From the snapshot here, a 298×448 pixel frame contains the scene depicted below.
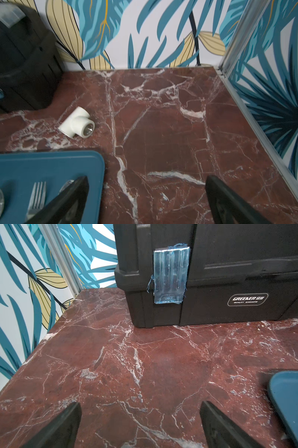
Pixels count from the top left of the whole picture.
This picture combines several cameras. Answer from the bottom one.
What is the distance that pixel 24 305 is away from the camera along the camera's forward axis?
0.904 ft

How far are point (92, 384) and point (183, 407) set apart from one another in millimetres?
136

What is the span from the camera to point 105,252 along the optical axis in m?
0.375

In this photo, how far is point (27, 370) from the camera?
21.2 centimetres

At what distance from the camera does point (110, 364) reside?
213mm

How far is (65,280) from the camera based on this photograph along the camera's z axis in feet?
1.330

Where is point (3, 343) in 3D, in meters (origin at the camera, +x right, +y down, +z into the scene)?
(-0.299, 0.014, 0.235)

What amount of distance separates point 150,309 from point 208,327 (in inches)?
4.96

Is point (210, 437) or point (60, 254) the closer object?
point (210, 437)

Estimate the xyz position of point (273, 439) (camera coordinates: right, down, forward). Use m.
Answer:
(0.133, 0.104, 0.144)

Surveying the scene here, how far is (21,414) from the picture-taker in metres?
0.165

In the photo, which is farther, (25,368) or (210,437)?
(25,368)

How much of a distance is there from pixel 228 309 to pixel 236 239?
4.13 inches

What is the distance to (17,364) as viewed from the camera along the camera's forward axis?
10.34 inches

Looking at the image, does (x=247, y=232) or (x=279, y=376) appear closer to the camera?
(x=247, y=232)

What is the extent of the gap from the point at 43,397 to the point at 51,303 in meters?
0.281

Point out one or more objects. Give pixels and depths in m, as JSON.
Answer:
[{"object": "red marble tabletop", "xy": [136, 359], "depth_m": 0.217}]

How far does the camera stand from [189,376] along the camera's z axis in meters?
0.194
